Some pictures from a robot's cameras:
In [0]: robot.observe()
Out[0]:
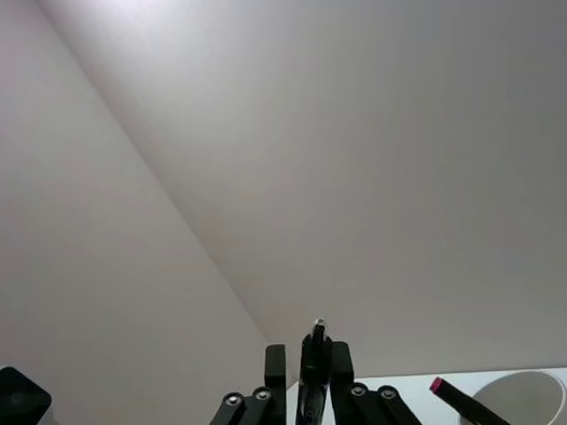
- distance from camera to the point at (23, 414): 0.27 metres
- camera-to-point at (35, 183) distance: 0.71 metres
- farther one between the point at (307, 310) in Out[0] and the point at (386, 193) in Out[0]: the point at (307, 310) in Out[0]
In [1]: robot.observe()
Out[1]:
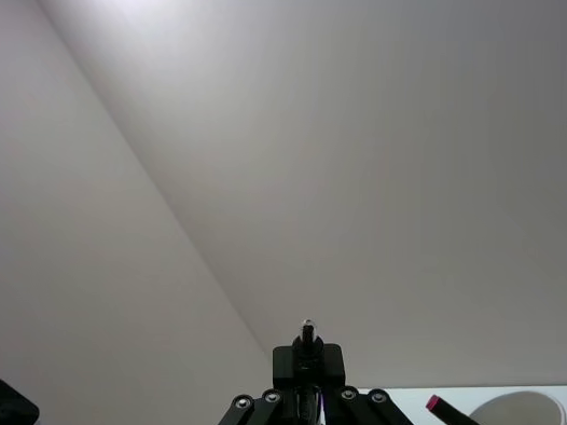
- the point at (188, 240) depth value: 0.87 metres
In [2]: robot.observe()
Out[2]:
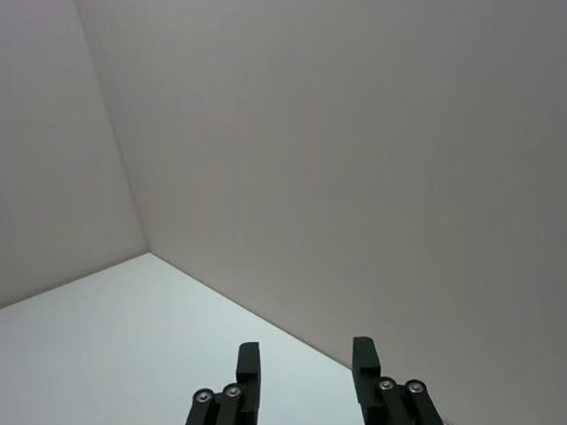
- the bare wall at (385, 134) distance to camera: 0.32 metres
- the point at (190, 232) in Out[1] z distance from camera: 0.86 metres
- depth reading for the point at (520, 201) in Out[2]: 0.26 metres
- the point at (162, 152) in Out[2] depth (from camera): 0.62 metres
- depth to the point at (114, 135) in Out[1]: 0.83 metres
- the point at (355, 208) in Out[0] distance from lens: 0.58 metres
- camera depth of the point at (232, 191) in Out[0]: 0.74 metres
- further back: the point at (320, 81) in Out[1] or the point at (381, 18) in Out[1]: the point at (320, 81) in Out[1]
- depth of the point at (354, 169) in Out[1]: 0.56 metres
